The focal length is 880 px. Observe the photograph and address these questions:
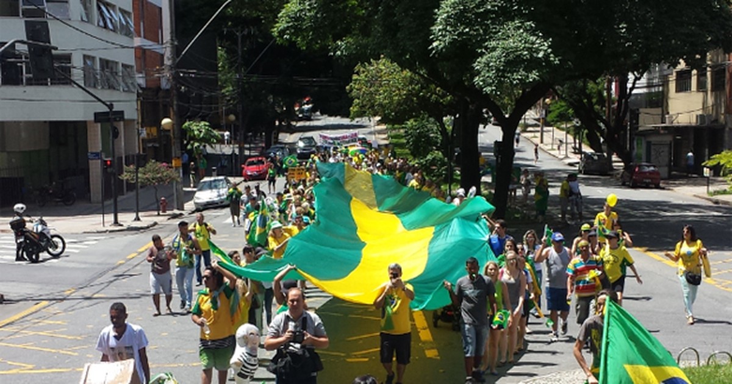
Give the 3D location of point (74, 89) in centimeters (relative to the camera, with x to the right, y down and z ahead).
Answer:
(-1287, -453, 3900)

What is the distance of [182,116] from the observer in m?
62.3

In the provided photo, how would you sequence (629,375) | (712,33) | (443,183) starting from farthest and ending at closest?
(443,183) > (712,33) > (629,375)

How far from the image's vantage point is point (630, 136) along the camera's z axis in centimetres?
6156

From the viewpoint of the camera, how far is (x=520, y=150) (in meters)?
74.1

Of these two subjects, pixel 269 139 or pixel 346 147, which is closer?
pixel 346 147

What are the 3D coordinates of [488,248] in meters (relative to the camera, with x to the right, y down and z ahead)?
(1.75, 0.81, 12.62)

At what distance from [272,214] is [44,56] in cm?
760

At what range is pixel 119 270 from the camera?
21.8 meters

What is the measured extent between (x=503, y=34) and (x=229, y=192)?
11159 mm

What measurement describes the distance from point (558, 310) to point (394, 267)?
158 inches

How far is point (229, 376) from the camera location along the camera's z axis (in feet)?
37.4

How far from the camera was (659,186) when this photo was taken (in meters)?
44.8

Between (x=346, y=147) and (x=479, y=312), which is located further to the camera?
(x=346, y=147)

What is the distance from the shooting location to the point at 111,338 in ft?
27.6

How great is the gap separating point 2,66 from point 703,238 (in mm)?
24640

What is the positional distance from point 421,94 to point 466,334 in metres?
30.8

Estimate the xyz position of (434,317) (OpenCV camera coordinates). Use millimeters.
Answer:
(1094, 1999, 14109)

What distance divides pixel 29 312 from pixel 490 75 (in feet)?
41.0

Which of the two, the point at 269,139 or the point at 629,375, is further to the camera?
the point at 269,139

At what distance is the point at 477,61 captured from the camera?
23.6 metres

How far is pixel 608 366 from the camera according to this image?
708cm

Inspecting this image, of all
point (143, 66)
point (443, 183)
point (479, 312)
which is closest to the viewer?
point (479, 312)
